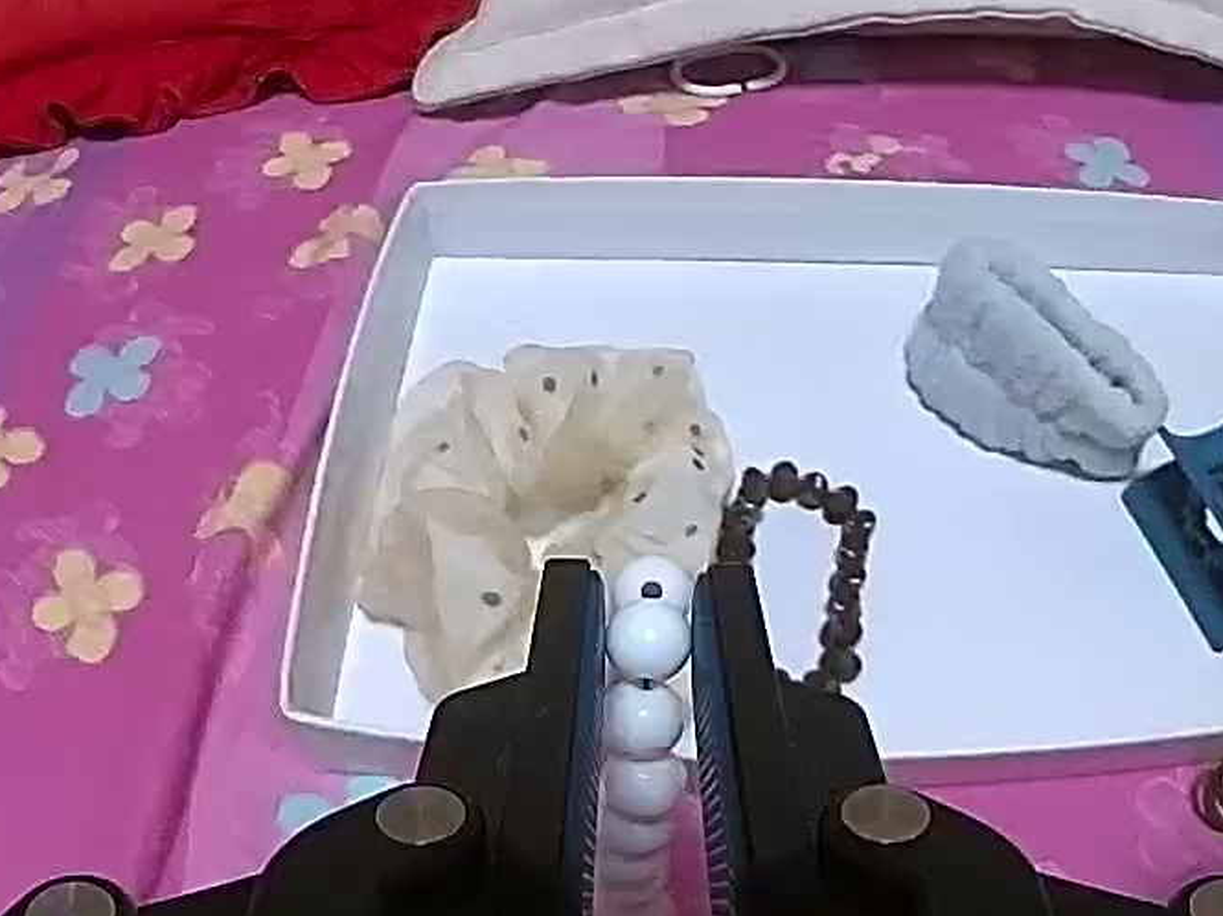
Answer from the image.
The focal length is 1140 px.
To guide a person at the camera from the cream scrunchie seen at (525, 460) to the grey scrunchie seen at (1016, 361), do I say go left or right?
Answer: right
Always grabbing the leftmost remaining item in view, which of the grey scrunchie seen at (1016, 361) or the cream scrunchie seen at (525, 460) gets picked second?
Answer: the grey scrunchie
